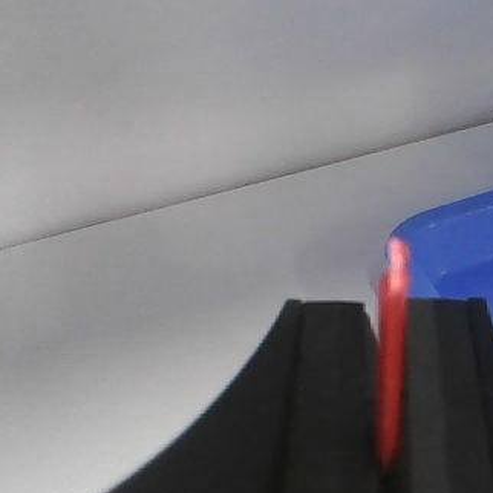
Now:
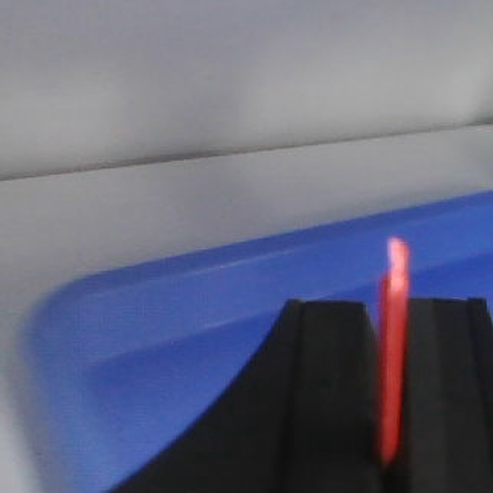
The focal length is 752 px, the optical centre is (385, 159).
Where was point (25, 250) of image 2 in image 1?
[370, 206]
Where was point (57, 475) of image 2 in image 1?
hidden
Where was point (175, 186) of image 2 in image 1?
[474, 145]
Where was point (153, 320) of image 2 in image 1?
[473, 245]
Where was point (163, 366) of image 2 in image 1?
[485, 279]
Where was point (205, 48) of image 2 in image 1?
[482, 25]
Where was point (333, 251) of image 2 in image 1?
out of view
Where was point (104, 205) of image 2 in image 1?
[421, 167]
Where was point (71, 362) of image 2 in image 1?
[418, 272]
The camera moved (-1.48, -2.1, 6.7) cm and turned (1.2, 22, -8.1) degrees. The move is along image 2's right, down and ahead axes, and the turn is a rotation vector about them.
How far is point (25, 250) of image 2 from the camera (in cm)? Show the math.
In image 1: (370, 206)
Lens distortion: small
Corrected for the turn = (370, 206) rotated by (-1.2, -22, 8.1) degrees = (56, 202)
Shift in y = 202 - 250 = -48 px
Pixels from centre = 202 - 159 = 43 px
Depth = (focal length * move down - pixels from centre * move ahead) / shift = (752 * (-2.1) - 43 * 6.7) / (-48) = (-1579.2 - 288.1) / (-48) = -1867.3 / (-48) = 38.9 cm
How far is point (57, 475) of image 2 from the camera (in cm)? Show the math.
In image 1: hidden, so can't triangulate
Depth by eye ≈ 27.9 cm
